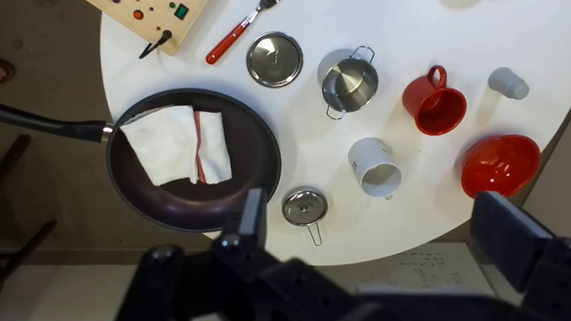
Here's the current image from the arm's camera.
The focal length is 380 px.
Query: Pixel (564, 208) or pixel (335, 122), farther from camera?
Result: pixel (564, 208)
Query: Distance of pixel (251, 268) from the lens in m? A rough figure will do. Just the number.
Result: 0.10
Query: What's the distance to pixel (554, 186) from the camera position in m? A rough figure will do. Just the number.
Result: 1.68
